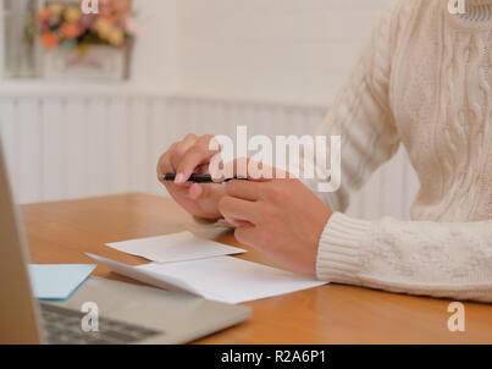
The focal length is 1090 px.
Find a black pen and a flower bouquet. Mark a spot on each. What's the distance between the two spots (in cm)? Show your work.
Black pen: pixel (198, 179), depth ≈ 137.8 cm
Flower bouquet: pixel (84, 36), depth ≈ 294.9 cm
Difference across the image ≈ 56.4 cm
Depth difference = 294.9 − 137.8 = 157.1 cm
Straight-line distance = √(difference across the image² + depth difference²) = √(56.4² + 157.1²) = 166.9 cm
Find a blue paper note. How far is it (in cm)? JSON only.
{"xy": [57, 279], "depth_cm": 115.1}
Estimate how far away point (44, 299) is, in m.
1.089
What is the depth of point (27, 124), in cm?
282.3
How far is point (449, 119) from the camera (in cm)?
145.2
